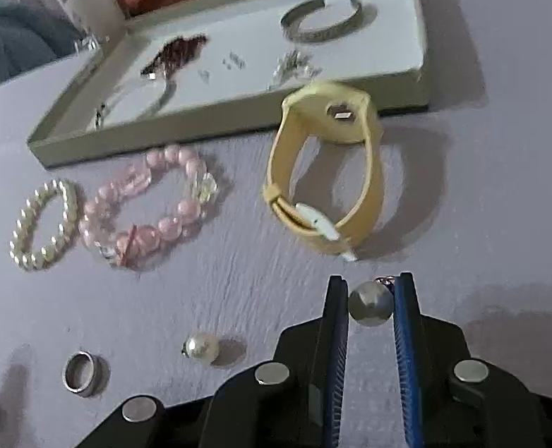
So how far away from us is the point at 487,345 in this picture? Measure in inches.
The camera is 5.3 in from the point at 487,345.
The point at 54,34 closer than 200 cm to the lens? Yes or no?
Yes.
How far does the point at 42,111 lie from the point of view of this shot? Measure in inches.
It's 16.0 in away.
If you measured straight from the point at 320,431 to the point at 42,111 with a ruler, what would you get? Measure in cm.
Roughly 44.9 cm in a straight line.
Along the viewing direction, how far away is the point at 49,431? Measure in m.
It's roughly 0.174 m from the lens.
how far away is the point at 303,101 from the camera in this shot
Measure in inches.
7.9 in, roughly.
